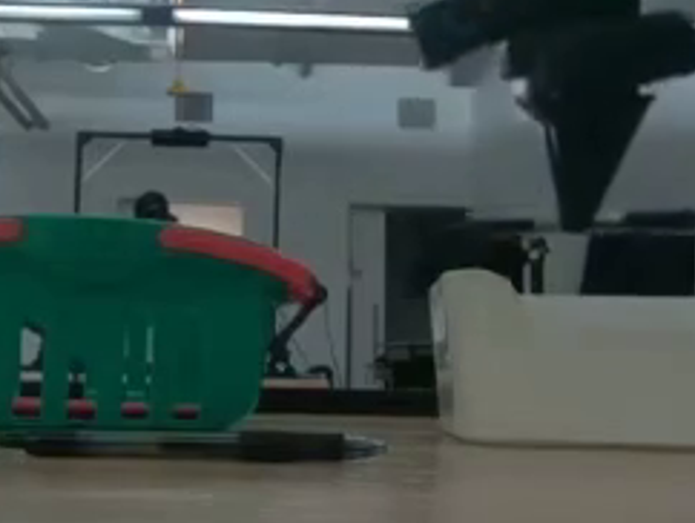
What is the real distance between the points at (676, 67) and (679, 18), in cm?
2.0
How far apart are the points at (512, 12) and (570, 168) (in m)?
0.082
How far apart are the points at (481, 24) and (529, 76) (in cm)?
7.2
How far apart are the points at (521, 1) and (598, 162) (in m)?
0.088
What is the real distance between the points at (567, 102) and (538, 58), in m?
0.042
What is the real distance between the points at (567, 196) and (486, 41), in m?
0.089
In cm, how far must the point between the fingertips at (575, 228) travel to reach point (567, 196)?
2.2
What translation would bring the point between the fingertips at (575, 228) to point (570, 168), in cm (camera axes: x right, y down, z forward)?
-1.0, -2.9, -2.0
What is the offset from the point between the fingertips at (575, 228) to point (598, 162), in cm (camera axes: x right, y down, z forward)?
0.4, -3.2, -2.3
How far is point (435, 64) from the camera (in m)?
0.458
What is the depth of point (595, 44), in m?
0.380
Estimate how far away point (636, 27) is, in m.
0.377
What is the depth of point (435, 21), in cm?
43.5
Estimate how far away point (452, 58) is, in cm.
45.5
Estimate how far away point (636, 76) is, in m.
0.380
